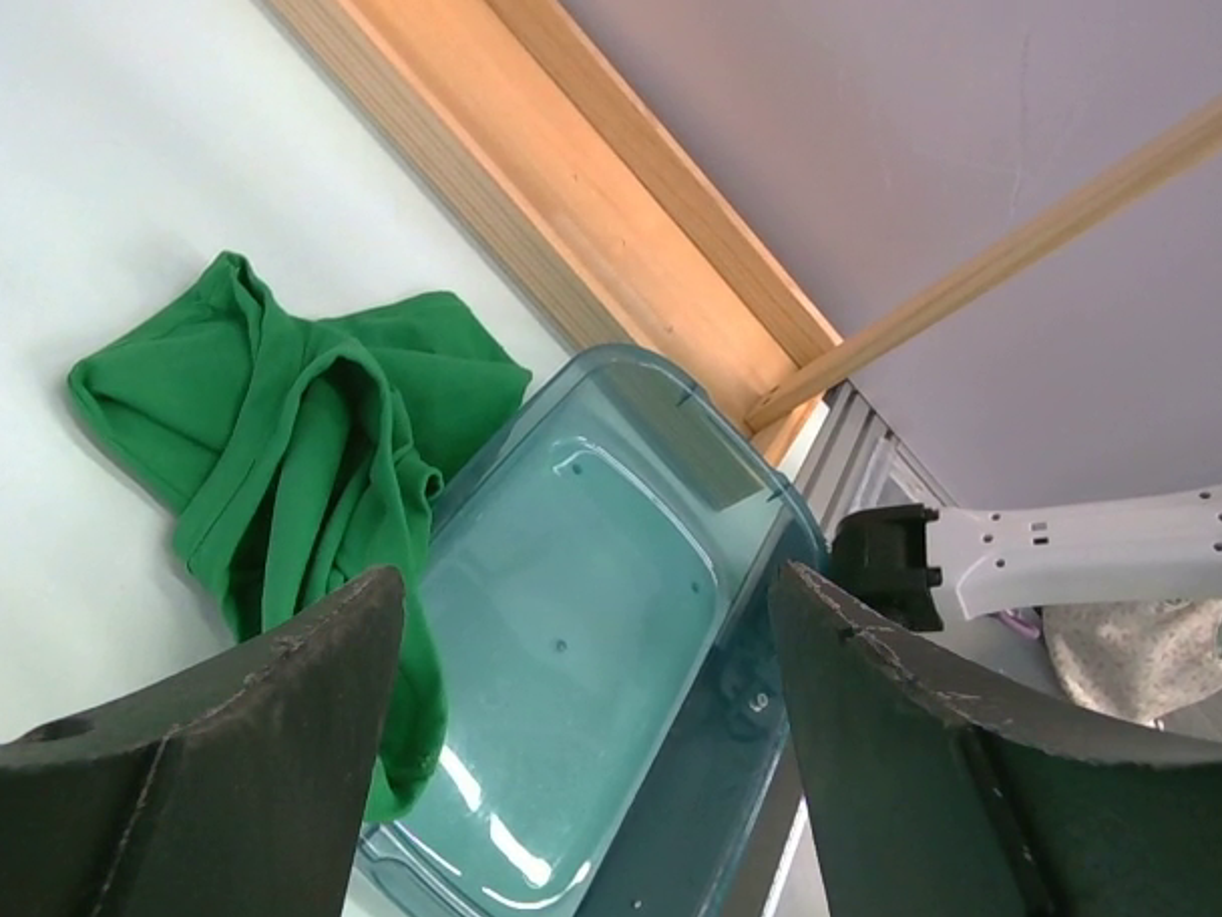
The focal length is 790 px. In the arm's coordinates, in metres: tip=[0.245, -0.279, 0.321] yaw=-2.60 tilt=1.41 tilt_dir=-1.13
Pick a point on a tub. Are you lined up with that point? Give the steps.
Tub: pixel (607, 604)
Going straight down, the gripper lands at: (246, 785)
Error right in the image ≈ 0.215 m
Error up in the image ≈ 0.136 m
Image right, in the arm's axes = (cos(yaw), sin(yaw)) = (cos(-2.60), sin(-2.60)) = (-0.857, -0.516)
Image up, in the arm's axes = (-sin(yaw), cos(yaw)) = (0.516, -0.857)
Move = error right × image right + error up × image up = 0.215 × (-0.857, -0.516) + 0.136 × (0.516, -0.857) = (-0.114, -0.227) m
Target = tip + move = (0.245, -0.279) + (-0.114, -0.227) = (0.131, -0.506) m
Length of the move = √((-0.114)² + (-0.227)²) = 0.254 m
Lined up (within 0.02 m)? 0.254 ≥ 0.02, so no
